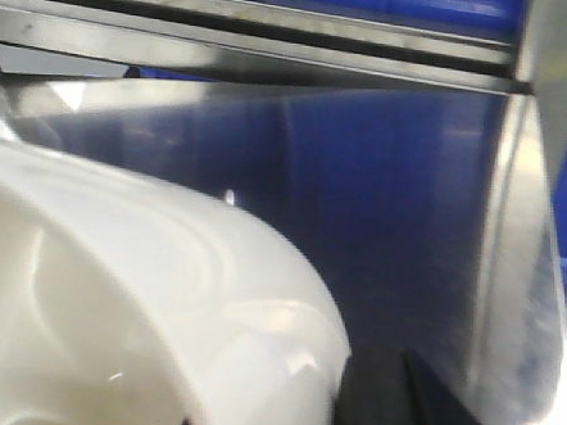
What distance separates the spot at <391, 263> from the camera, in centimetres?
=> The depth is 45.5 cm.
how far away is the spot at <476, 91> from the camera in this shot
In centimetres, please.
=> I'd say 60.4 cm.
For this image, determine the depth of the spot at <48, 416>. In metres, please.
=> Roughly 0.168 m.
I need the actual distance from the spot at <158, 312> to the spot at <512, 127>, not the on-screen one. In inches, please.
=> Straight line: 21.2 in.
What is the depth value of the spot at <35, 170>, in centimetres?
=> Around 9.5 cm.
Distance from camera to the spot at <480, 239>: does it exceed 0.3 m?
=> Yep.
